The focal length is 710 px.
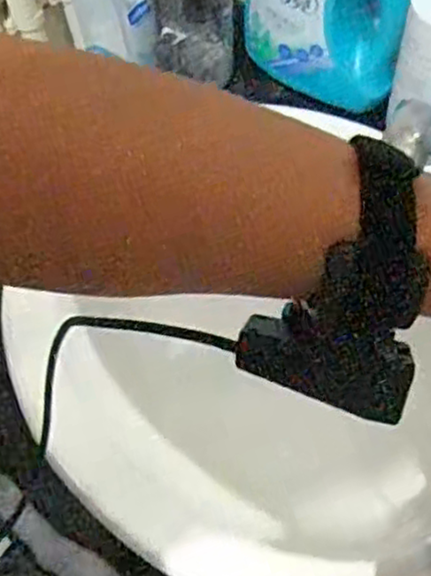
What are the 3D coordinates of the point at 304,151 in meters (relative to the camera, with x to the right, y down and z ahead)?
(0.030, -0.046, 0.230)

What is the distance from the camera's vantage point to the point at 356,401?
0.279m

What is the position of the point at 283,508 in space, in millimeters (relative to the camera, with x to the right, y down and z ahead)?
(67, 208, 679)

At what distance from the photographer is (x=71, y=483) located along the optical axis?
556 mm

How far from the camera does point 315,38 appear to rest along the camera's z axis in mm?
685

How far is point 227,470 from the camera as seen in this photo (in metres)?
0.709

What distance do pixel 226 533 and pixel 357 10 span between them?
1.577 feet

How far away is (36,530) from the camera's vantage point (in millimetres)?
546

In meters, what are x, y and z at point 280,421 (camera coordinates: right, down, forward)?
(0.066, 0.128, 0.689)

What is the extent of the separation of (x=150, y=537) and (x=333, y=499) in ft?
0.630

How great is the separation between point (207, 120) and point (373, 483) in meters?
0.495

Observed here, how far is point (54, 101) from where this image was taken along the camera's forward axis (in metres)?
0.212

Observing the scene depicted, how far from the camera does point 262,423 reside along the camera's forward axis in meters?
0.694

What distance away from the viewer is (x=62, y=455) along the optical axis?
22.11 inches

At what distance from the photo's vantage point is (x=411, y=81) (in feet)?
2.087
